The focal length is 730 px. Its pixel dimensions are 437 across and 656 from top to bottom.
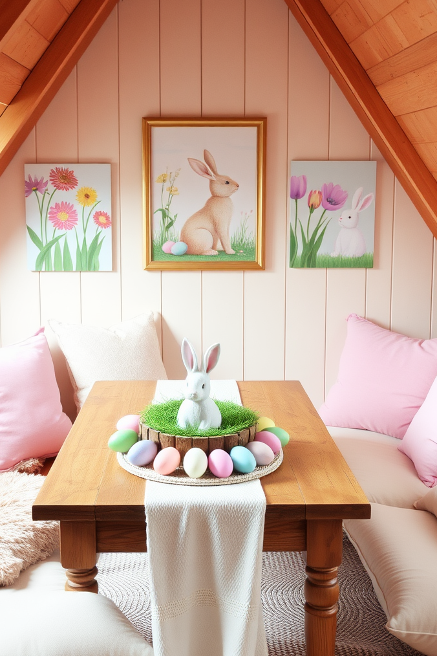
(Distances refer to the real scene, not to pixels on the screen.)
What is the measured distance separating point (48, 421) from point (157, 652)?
4.13 ft

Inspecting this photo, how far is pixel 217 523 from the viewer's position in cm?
171

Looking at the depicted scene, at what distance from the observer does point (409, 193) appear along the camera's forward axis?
3.15 meters

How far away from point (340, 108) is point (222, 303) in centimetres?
99

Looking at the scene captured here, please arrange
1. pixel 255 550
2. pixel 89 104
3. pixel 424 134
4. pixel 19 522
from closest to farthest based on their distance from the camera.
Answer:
pixel 255 550
pixel 19 522
pixel 424 134
pixel 89 104

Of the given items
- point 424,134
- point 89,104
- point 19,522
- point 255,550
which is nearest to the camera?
point 255,550

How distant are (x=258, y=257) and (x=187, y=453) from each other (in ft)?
5.12

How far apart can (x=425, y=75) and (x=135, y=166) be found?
136cm

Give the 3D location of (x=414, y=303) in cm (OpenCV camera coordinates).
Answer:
(87, -11, 330)

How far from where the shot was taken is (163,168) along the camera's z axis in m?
3.16

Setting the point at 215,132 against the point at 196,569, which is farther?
the point at 215,132

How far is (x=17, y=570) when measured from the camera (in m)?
1.99

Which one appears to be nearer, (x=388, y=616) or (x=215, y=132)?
(x=388, y=616)

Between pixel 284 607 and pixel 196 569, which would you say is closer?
pixel 196 569

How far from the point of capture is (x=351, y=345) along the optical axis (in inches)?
126

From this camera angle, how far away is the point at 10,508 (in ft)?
7.38

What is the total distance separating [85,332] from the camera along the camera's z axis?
3.11 m

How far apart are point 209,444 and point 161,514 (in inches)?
9.4

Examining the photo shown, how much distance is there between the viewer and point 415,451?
2.68m

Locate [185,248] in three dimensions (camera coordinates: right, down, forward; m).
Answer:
(-0.14, -0.35, 3.22)

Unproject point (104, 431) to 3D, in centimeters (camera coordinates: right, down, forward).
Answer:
(-35, 31, 222)

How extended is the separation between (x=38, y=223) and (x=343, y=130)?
1.39 metres

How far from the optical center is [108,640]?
1.77 meters
